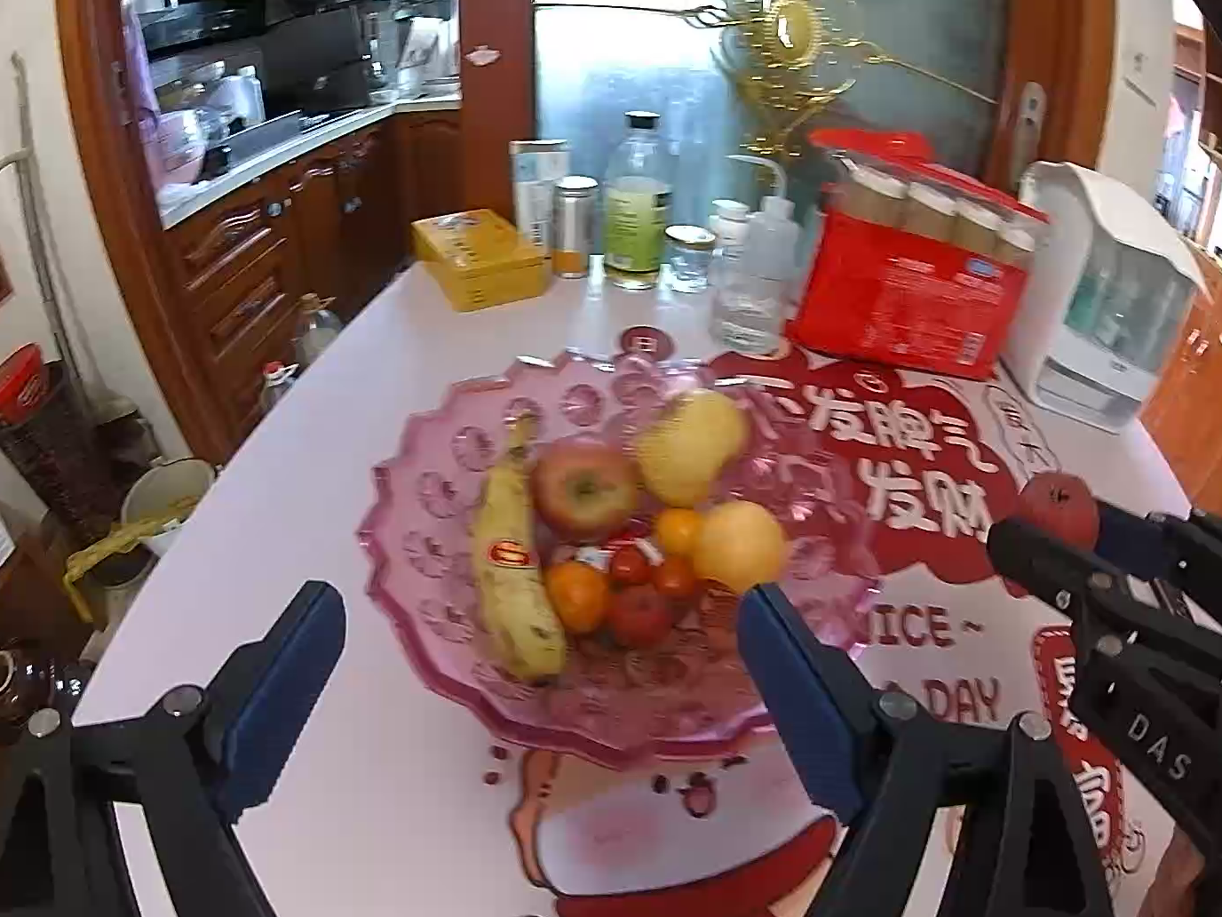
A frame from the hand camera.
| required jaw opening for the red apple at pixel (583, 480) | 2.5in |
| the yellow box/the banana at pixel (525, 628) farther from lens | The yellow box |
